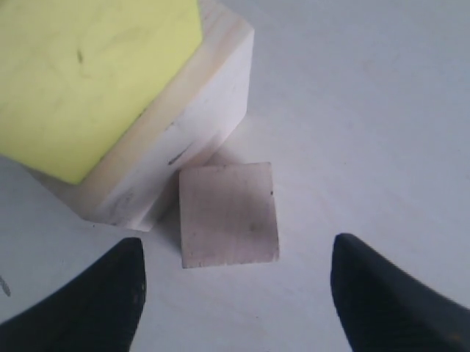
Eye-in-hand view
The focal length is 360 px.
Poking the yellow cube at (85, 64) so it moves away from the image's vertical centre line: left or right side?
Right.
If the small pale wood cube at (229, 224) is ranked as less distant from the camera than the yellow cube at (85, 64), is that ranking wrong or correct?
Wrong.
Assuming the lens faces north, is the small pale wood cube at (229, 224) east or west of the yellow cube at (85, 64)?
East.
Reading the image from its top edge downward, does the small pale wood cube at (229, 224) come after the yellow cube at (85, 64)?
Yes.
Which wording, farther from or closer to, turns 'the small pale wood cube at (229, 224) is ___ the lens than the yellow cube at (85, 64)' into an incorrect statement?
Closer to.
